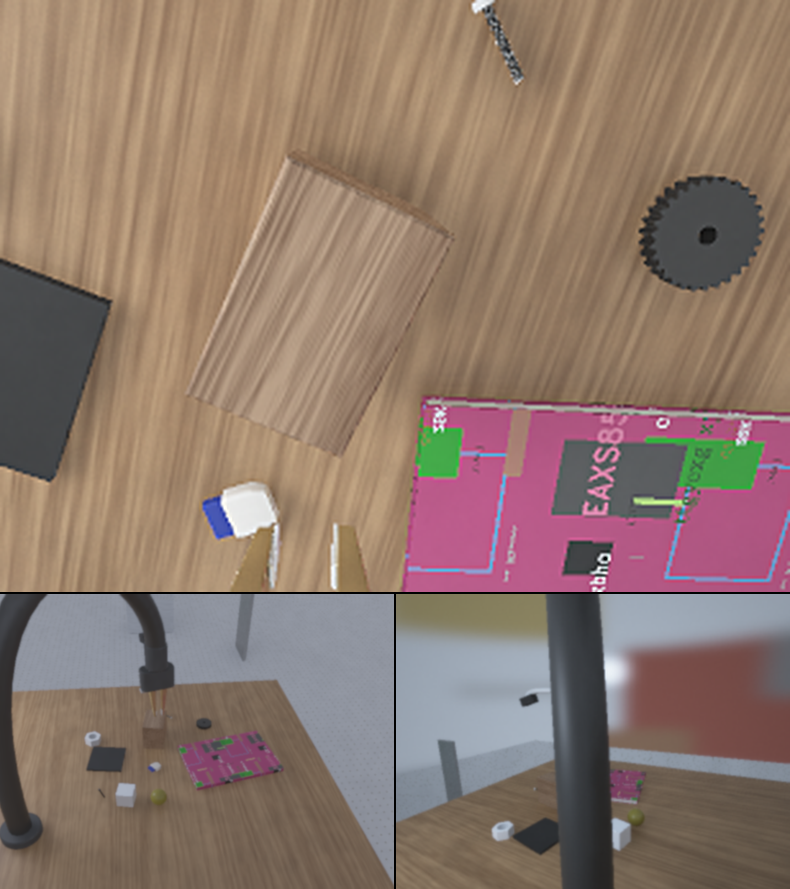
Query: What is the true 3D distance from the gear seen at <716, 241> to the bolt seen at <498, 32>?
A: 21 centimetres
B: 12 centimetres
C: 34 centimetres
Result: B
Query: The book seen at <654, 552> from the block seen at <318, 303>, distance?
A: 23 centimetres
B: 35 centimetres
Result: A
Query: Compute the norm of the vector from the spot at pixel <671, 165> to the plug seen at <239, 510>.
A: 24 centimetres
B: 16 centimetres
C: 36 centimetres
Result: A
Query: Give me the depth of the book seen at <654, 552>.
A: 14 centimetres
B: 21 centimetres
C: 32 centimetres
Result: C
